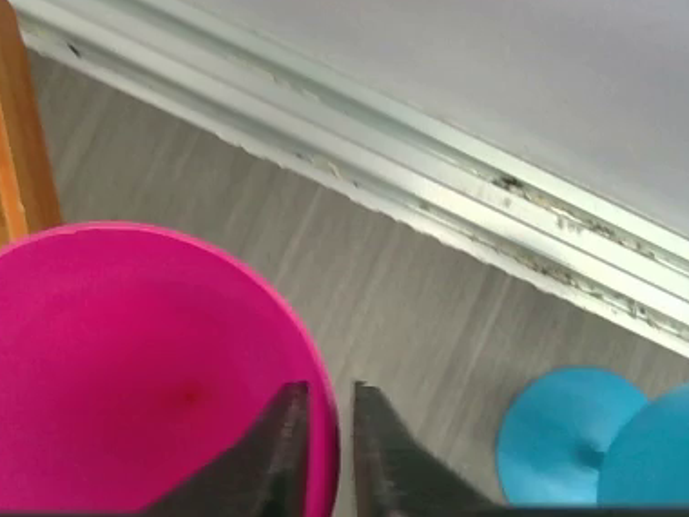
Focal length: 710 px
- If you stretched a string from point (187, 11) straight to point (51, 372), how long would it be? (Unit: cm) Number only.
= 24
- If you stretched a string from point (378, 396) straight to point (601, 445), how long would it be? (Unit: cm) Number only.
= 19
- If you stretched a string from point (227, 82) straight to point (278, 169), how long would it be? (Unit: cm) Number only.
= 6
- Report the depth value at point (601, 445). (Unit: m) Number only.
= 0.29
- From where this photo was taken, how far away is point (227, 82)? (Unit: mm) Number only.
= 332
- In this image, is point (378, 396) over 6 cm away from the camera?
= yes
